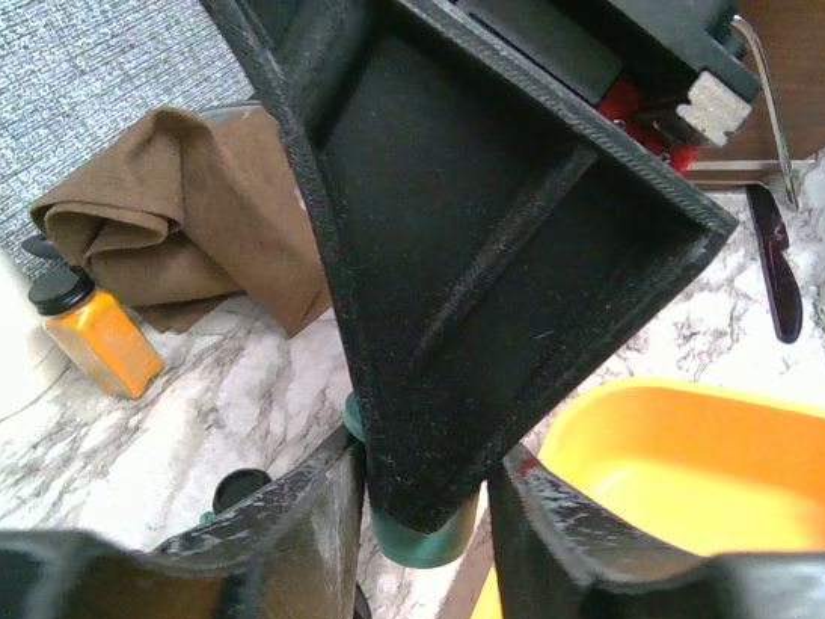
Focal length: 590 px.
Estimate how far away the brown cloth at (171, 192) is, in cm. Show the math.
Real size ≈ 14.9 cm
Endpoints: (124, 133), (255, 299)
Size in pixels = √((255 − 124)² + (299 − 133)²) = 211 px
Depth = focal length × real size / size in pixels = 590 × 14.9 / 211 = 41.7 cm
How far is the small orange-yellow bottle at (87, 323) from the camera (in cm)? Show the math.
Real size ≈ 11.1 cm
Endpoints: (46, 273), (144, 390)
Size in pixels = √((144 − 46)² + (390 − 273)²) = 153 px
Depth = focal length × real size / size in pixels = 590 × 11.1 / 153 = 42.8 cm
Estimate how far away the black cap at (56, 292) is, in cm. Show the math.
Real size ≈ 3.9 cm
Endpoints: (37, 307), (84, 272)
Size in pixels = √((84 − 37)² + (307 − 272)²) = 59 px
Depth = focal length × real size / size in pixels = 590 × 3.9 / 59 = 39.0 cm
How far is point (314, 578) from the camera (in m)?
0.086
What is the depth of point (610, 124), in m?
0.078
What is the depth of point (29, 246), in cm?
52.7
